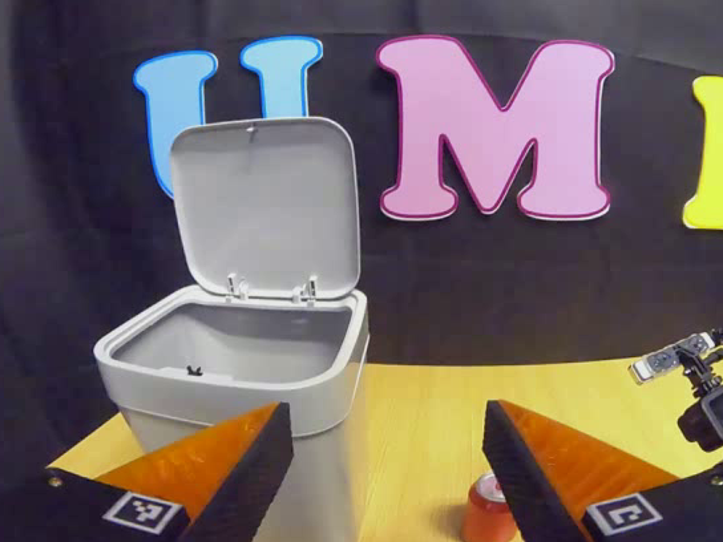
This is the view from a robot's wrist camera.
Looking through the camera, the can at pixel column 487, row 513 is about 330 millimeters away.
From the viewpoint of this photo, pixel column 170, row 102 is 608 millimeters away.
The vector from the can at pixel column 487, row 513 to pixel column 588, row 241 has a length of 485 millimeters.
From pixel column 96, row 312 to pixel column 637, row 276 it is 1088 millimeters.
